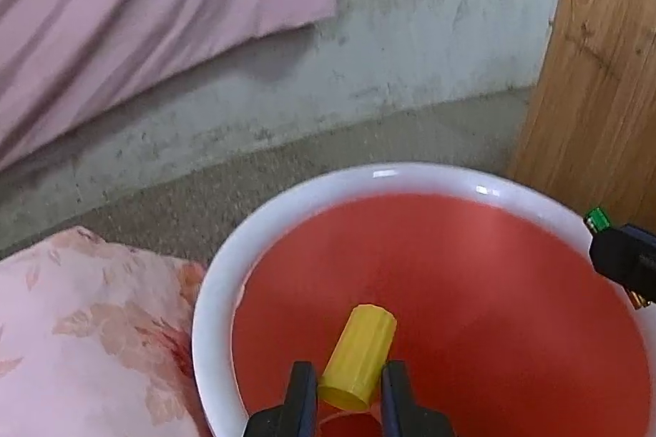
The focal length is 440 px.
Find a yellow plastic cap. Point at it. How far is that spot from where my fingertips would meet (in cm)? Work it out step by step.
Where the fingertips would meet: pixel (342, 378), depth: about 13.1 cm
Yellow plastic cap: pixel (359, 357), depth: about 11.0 cm
Ahead = object depth - fingertip depth = 11.0 - 13.1 = -2.1 cm
Right of the fingertips: about 0.4 cm
Down from the fingertips: about -1.1 cm
Total distance = sqrt(ahead^2 + right^2 + down^2) = sqrt((-2.1)^2 + 0.4^2 + (-1.1)^2) = 2.4 cm
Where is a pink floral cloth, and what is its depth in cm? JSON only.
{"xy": [37, 376], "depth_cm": 15.1}
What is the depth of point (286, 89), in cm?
112.7
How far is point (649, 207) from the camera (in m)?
0.534
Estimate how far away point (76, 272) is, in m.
0.206
